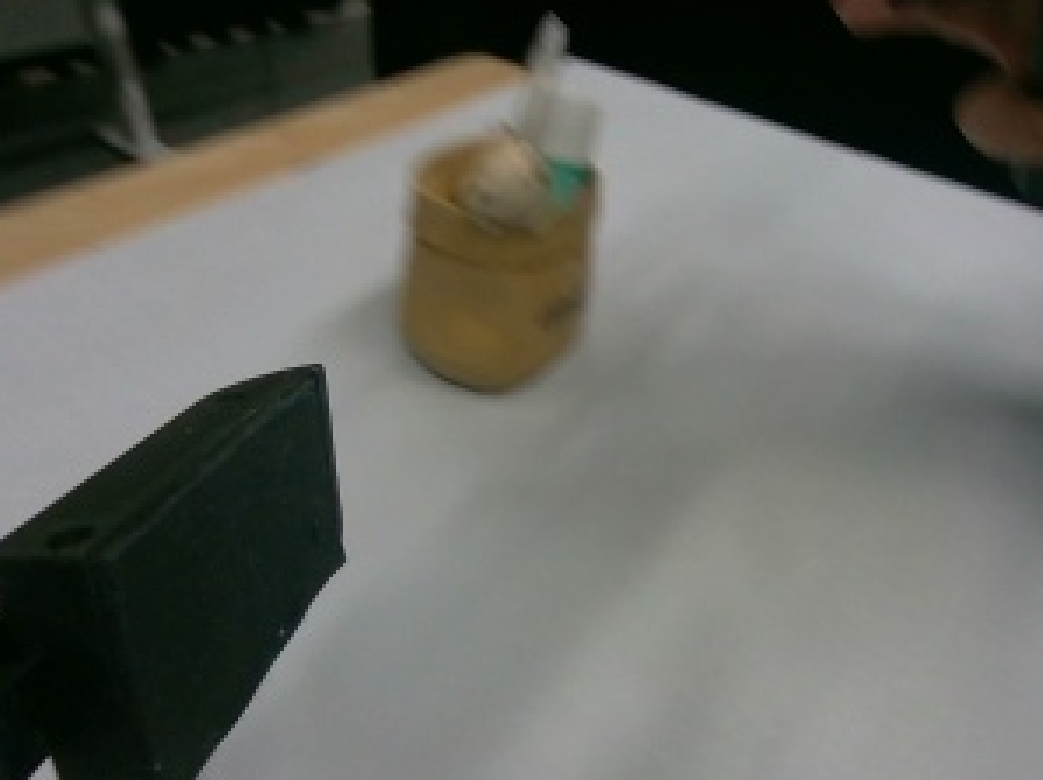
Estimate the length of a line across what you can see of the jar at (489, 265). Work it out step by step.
Physical span ~ 7.0 cm
Edge pixels: (412, 256), (589, 277)
Span in pixels = sqrt((589 - 412)**2 + (277 - 256)**2) = 178 px
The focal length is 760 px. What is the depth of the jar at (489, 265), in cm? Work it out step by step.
Depth = focal length * physical span / span in pixels = 760 * 7.0 / 178 = 29.9 cm
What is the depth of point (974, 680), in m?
0.240
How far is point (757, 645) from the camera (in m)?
0.239
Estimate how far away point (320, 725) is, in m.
0.204
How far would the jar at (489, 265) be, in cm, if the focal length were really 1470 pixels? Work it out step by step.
Depth = focal length * physical span / span in pixels = 1470 * 7.0 / 178 = 57.8 cm
